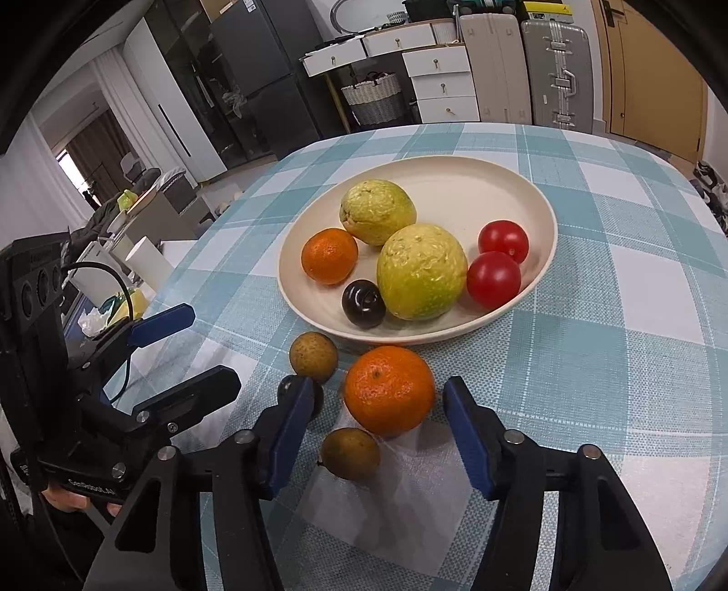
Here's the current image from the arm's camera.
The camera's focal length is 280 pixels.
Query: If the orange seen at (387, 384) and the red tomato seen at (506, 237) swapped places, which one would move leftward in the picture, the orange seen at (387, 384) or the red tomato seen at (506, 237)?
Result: the red tomato
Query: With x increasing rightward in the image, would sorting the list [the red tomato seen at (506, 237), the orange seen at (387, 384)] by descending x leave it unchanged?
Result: yes
